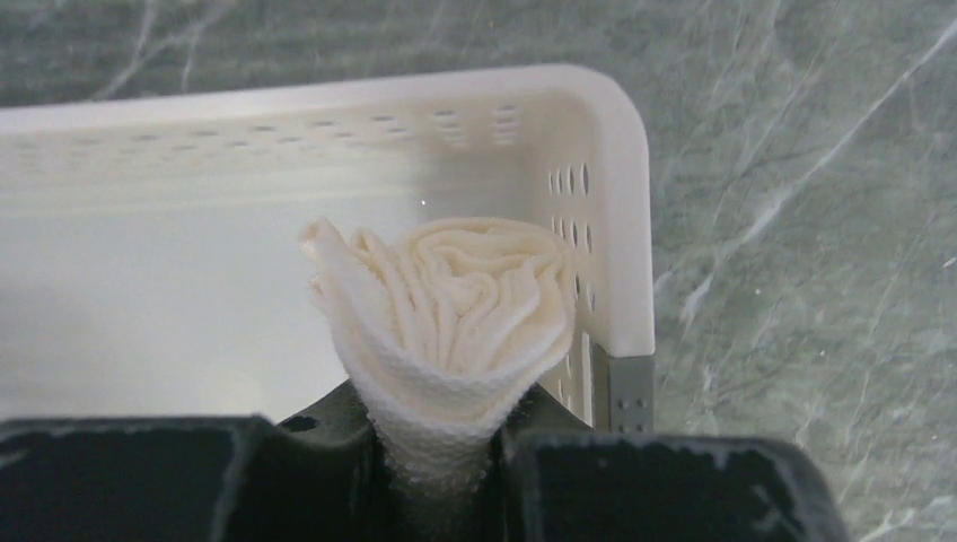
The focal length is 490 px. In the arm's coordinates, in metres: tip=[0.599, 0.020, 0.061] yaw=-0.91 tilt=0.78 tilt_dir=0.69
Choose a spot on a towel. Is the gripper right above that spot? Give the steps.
Towel: at (447, 304)
Spot straight below the gripper: (457, 331)
Gap right in the picture ≈ 0.002 m
Gap up in the picture ≈ 0.017 m
Picture right, in the arm's axes = (cos(yaw), sin(yaw)) = (cos(-0.91), sin(-0.91)) = (0.614, -0.790)
Picture up, in the arm's axes = (-sin(yaw), cos(yaw)) = (0.790, 0.614)
Move = gap right * picture right + gap up * picture up = 0.002 * (0.614, -0.790) + 0.017 * (0.790, 0.614) = (0.015, 0.009) m
New position = tip + move = (0.599, 0.020) + (0.015, 0.009) = (0.614, 0.029) m
Length of the move = sqrt(0.015^2 + 0.009^2) = 0.017 m
Lined up (within 0.02 m)? 0.017 < 0.02, so yes
